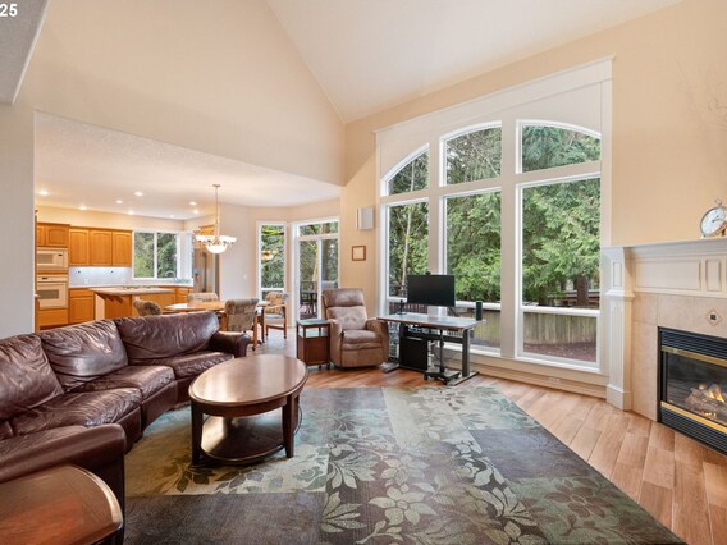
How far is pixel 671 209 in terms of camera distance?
10.7 feet

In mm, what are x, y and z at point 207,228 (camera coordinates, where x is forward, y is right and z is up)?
(8611, -3724, 1059)

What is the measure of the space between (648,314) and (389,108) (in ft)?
14.4

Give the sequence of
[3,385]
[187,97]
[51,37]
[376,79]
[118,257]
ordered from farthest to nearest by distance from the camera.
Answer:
[118,257]
[376,79]
[187,97]
[51,37]
[3,385]

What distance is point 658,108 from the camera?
131 inches

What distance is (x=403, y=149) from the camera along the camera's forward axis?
17.9ft

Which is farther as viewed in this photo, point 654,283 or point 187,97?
point 187,97

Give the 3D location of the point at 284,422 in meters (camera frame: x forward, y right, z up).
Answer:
(2.53, -0.55, -1.06)

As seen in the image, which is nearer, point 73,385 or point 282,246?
point 73,385

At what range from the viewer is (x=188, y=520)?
6.26 feet

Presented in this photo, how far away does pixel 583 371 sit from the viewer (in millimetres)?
3842

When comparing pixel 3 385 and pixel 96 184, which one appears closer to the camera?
pixel 3 385

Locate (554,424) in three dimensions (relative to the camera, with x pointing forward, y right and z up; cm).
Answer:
(310, 168, -133)

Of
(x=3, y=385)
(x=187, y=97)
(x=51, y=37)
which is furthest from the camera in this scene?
(x=187, y=97)

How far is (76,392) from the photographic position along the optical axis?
2.74 m

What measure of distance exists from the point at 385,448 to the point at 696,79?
164 inches

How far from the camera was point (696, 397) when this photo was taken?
2.87m

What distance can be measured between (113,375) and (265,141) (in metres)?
3.47

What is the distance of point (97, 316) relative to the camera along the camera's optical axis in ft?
27.0

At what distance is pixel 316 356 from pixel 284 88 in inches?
155

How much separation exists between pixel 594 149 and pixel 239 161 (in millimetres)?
4274

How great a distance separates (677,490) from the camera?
7.10 ft

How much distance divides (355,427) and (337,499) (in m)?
0.94
